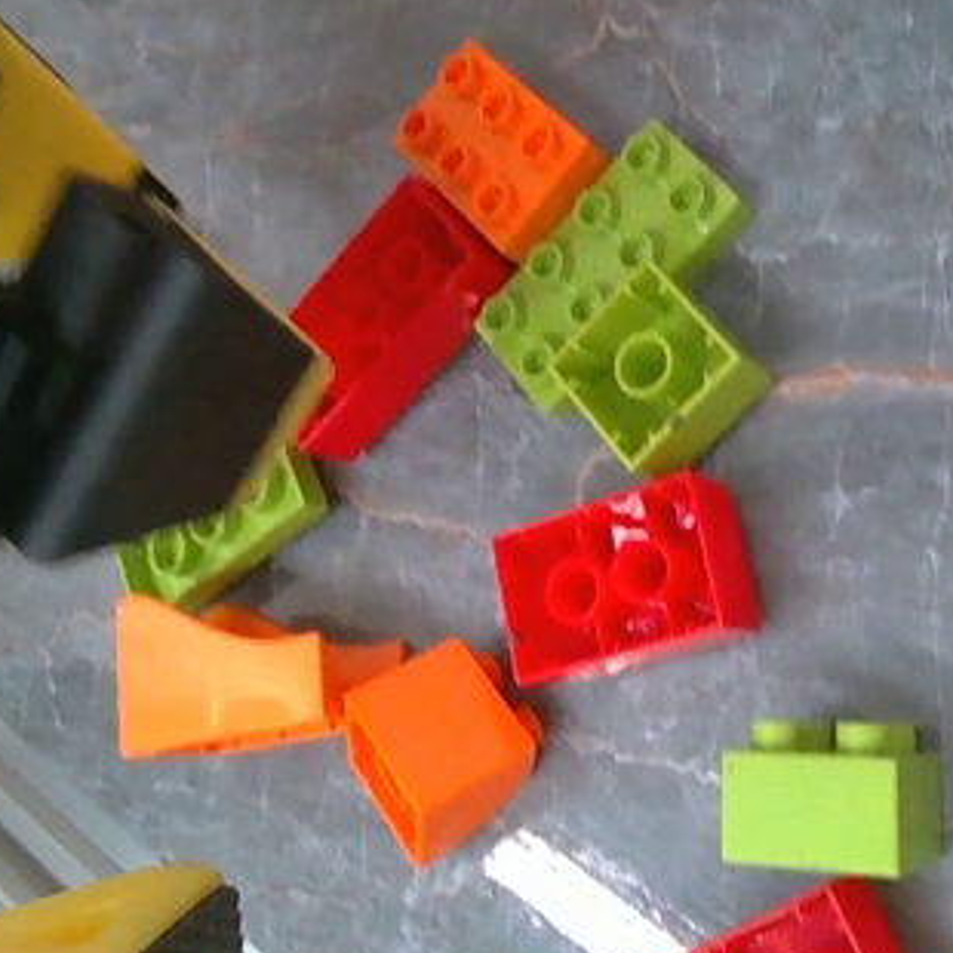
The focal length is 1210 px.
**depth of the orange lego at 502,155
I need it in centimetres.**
~27.5 cm

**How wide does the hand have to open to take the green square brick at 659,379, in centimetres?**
~3.6 cm

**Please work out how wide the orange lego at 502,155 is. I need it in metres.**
~0.031 m

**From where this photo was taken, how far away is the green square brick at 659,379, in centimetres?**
~25.1 cm

